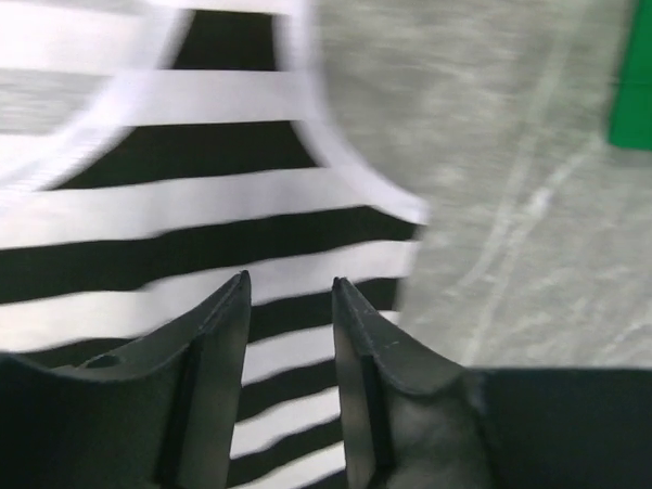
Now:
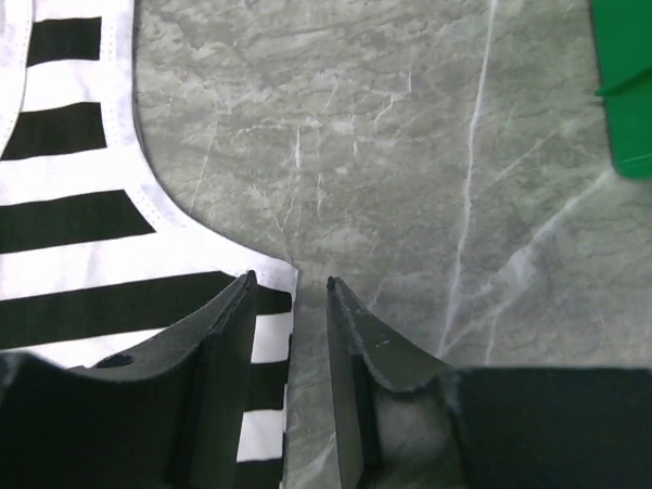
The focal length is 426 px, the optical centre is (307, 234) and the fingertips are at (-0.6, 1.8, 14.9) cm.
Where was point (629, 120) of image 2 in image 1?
[635, 109]
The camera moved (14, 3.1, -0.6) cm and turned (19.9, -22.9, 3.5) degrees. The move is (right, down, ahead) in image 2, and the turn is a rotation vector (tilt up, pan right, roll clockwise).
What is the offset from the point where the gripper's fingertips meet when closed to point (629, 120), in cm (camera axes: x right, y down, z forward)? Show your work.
Same point in image 1: (635, 109)
Lens distortion: small
Corrected for the turn = (635, 109) rotated by (-19.9, 22.9, -3.5) degrees = (999, 200)
Shift in x = 999 − 629 = 370 px
Pixels from centre = 999 − 307 = 692 px
Depth = (focal length × move right − pixels from centre × move ahead) / shift = (426 × 14 − 692 × (-0.6)) / 370 = (5964 − (-415.2)) / 370 = 6379.2 / 370 = 17.2 cm
Right of the camera ≈ 13.2 cm
Down from the camera ≈ -4.7 cm
Offset = (right, down, depth) − fingertips = (13.2, -4.7, 17.2) − (-0.6, 1.8, 14.9) = (13.8, -6.5, 2.3) cm
Between the fingers? no
